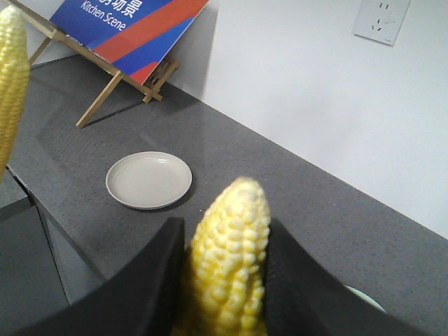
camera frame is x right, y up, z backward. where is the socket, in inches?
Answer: (12.1, 10.9, -27.3)
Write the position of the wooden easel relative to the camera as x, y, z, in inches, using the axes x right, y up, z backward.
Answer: (-9.4, 8.5, -42.9)
